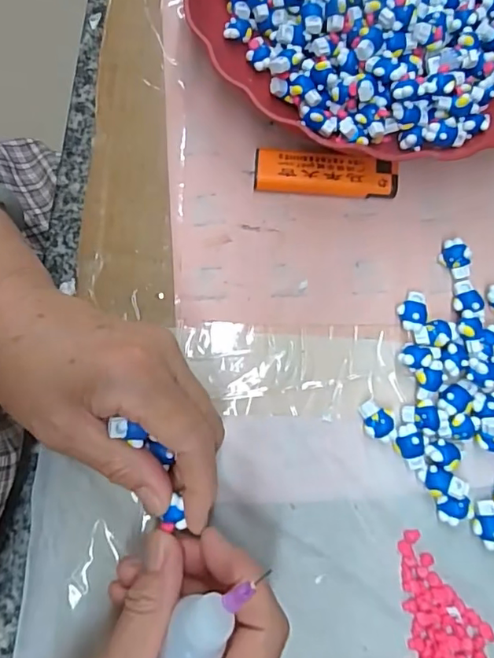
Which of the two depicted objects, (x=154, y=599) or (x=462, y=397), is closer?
(x=154, y=599)

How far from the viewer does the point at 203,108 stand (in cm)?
29.4

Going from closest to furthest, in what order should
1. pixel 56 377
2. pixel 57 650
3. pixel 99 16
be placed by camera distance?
pixel 56 377, pixel 57 650, pixel 99 16

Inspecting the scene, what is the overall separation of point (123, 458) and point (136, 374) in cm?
4.1

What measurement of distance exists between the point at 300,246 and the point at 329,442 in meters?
0.11

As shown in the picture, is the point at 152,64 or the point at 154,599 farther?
the point at 152,64

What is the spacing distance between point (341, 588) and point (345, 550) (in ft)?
0.06

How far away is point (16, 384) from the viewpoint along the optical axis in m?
0.22

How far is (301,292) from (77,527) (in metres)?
0.17

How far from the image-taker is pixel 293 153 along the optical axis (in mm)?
282

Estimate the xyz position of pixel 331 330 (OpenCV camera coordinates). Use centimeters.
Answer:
(4.6, -0.1, 29.1)

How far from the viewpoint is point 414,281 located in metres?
0.30

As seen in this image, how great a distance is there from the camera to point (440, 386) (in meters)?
0.28

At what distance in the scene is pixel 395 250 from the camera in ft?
0.98

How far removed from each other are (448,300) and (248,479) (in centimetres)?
14.6

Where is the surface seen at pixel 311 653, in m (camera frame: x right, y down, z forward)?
(0.031, 0.154, 0.280)

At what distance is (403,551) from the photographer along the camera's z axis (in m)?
0.28

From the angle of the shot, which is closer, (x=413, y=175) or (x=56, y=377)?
(x=56, y=377)

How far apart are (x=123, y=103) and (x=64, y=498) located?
0.735ft

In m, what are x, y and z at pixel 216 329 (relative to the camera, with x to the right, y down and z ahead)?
(-0.017, -0.002, 0.287)

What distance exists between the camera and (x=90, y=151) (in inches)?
11.74

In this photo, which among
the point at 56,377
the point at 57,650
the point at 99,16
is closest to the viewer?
the point at 56,377

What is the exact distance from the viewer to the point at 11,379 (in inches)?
8.84
